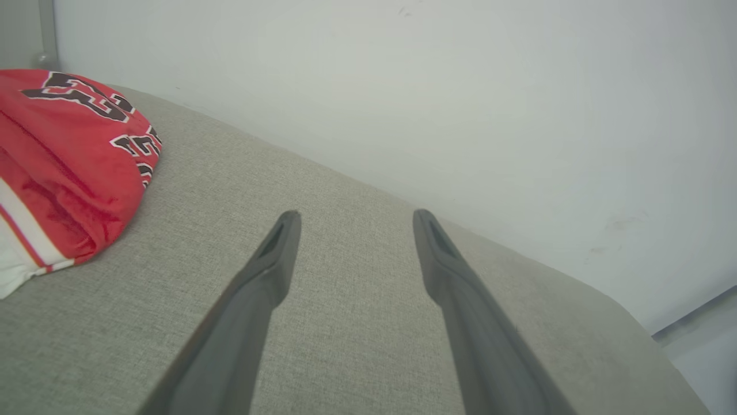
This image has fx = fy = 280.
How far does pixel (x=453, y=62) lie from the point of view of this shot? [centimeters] ~54.6 cm
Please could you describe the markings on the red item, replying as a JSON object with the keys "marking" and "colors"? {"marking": "large block lettering", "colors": ["black", "white"]}
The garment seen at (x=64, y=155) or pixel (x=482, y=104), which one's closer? The garment seen at (x=64, y=155)
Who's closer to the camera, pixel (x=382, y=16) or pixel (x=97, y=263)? Pixel (x=97, y=263)
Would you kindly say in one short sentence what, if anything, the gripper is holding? The gripper isn't holding anything between its fingers.
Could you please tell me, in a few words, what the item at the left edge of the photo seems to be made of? Soft fabric
